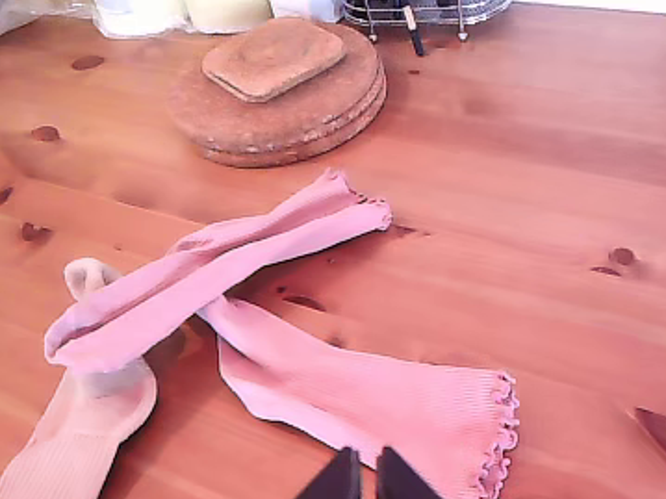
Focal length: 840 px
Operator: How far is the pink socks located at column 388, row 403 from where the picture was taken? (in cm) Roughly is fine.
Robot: approximately 46 centimetres
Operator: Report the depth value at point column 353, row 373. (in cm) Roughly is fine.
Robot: approximately 48 centimetres
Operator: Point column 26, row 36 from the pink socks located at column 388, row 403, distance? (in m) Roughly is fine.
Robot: approximately 0.69 metres
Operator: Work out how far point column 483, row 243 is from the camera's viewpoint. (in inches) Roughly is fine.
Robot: approximately 22 inches
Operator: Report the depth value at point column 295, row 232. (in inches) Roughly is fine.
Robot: approximately 22 inches
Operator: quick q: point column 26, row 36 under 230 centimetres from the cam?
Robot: yep
